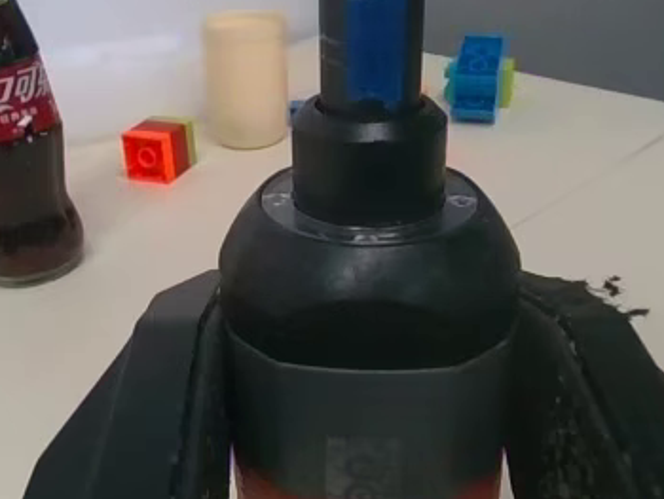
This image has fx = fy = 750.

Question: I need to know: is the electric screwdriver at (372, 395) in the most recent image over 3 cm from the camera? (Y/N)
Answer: Y

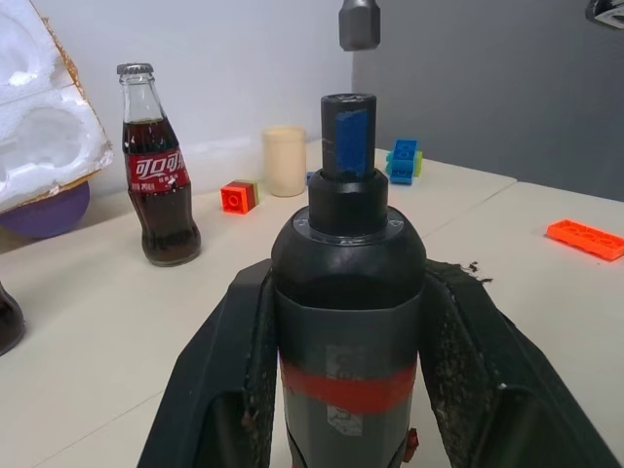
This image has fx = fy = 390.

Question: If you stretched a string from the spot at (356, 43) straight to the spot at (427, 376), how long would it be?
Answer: around 7.1 cm

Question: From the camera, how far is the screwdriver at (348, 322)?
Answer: around 7.5 cm

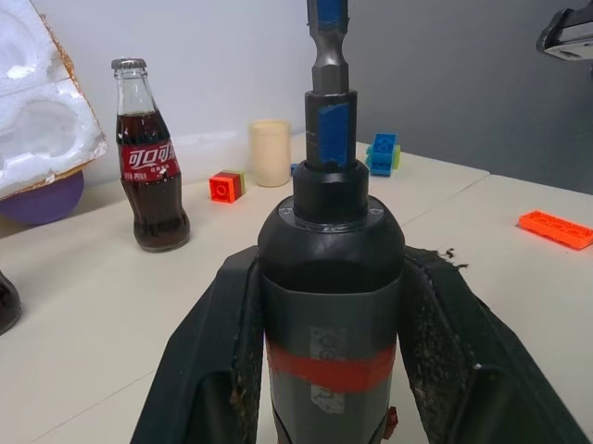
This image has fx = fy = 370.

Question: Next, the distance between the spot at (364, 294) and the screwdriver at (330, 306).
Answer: around 0.7 cm

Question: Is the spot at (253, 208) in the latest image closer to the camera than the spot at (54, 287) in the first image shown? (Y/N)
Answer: N

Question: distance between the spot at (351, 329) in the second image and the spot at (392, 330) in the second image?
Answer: around 0.9 cm

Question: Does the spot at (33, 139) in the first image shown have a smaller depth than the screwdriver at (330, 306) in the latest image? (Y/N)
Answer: N

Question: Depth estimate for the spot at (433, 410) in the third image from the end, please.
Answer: around 7.6 cm

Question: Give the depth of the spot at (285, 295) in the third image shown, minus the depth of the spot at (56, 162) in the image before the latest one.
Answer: -33.6 cm

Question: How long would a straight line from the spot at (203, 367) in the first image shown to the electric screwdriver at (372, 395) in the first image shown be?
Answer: around 1.7 cm

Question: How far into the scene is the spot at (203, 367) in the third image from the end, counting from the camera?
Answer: around 7.4 cm

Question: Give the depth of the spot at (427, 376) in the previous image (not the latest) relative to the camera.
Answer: around 8.4 cm

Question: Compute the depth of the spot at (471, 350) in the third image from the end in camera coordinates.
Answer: around 7.6 cm

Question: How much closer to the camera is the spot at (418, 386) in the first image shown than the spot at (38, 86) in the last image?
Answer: 31.3 cm

